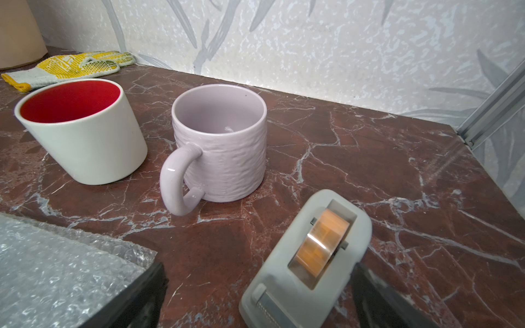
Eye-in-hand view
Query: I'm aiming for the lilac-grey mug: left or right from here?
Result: With the gripper as reference, the lilac-grey mug sits to the left.
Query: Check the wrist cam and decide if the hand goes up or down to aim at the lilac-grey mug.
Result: In the wrist camera image, pointing straight at the lilac-grey mug requires the gripper to move up.
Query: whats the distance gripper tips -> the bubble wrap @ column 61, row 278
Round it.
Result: The gap between the jaw tips and the bubble wrap @ column 61, row 278 is about 17 cm.
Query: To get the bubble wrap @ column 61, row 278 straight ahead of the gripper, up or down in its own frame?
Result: For pointing at the bubble wrap @ column 61, row 278, the required vertical shift in the end effector's frame is down.
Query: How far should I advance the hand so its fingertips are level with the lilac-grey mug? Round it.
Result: In the pointing direction, the distance still to close between the jaws and the lilac-grey mug is 9 cm.
